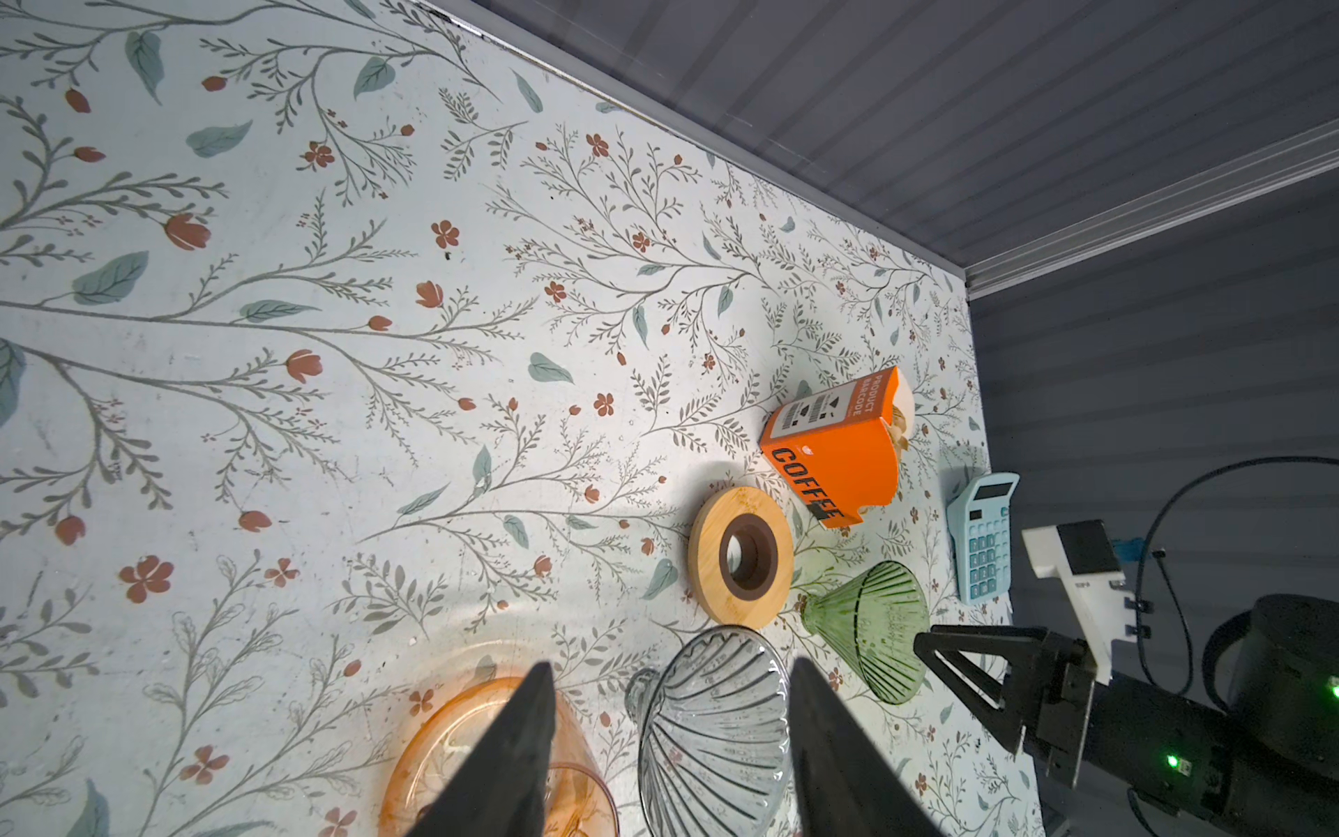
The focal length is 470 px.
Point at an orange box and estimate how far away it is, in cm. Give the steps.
Position in the image: (834, 437)
Edges: (826, 390), (866, 509)
Apparent size = √((866 - 826)² + (509 - 390)²) = 126 px
Real size ≈ 10.0 cm
Distance from the camera = focal length · real size / apparent size = 470 · 10.0 / 126 = 37.3 cm
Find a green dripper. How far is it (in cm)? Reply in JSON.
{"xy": [886, 608], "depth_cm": 38.7}
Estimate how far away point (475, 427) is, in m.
0.29
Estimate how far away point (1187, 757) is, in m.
0.26
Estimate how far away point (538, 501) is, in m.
0.30
